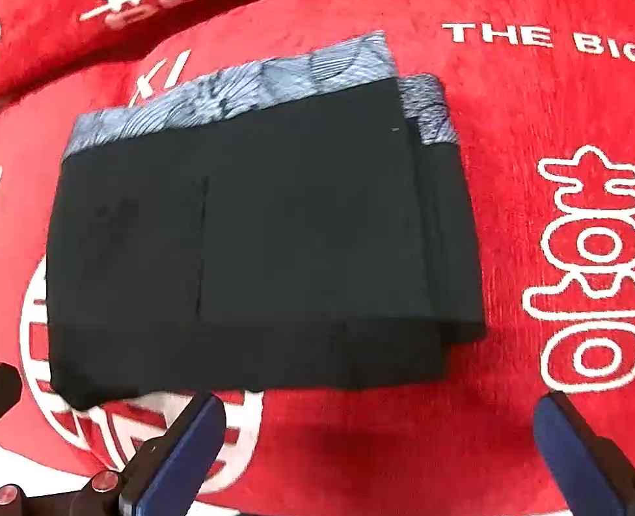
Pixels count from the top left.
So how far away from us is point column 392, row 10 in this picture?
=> 31.2 centimetres from the camera.
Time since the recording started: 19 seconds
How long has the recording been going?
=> 19 seconds
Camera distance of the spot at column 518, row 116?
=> It's 25.4 centimetres away.
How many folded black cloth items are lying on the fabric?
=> One
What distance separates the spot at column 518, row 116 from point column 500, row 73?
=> They're about 4.3 centimetres apart.
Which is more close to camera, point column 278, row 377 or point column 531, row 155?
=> Going with point column 278, row 377.
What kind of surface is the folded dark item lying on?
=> It is lying on a red fabric with white lettering and designs.
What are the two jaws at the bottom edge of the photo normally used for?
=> Gripping and picking things up
